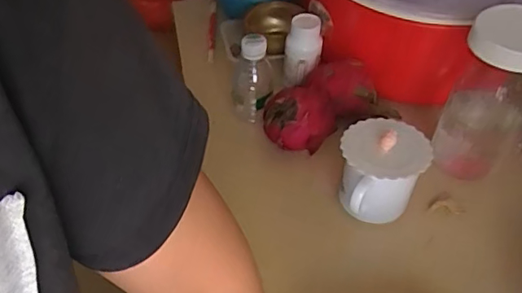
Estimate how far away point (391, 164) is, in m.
0.528
